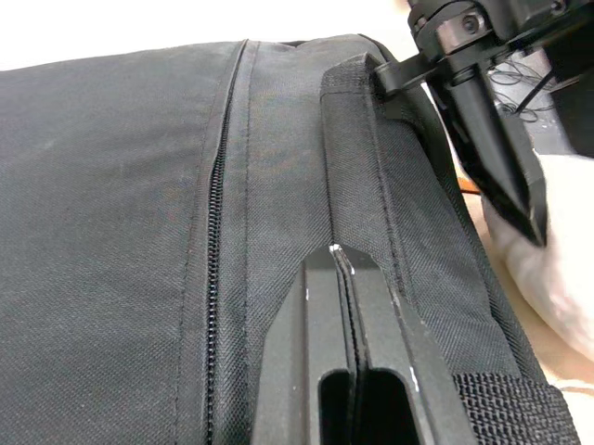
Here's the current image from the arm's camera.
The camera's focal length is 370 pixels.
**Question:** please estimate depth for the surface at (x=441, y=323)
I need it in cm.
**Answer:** Estimated at 9.5 cm.

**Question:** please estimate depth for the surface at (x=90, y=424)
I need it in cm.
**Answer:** Estimated at 8.5 cm.

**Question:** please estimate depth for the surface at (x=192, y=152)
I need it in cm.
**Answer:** Estimated at 14.7 cm.

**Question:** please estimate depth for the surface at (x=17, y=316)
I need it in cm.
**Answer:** Estimated at 10.4 cm.

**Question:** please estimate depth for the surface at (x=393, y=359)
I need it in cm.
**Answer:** Estimated at 6.1 cm.

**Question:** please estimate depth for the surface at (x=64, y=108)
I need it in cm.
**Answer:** Estimated at 19.1 cm.

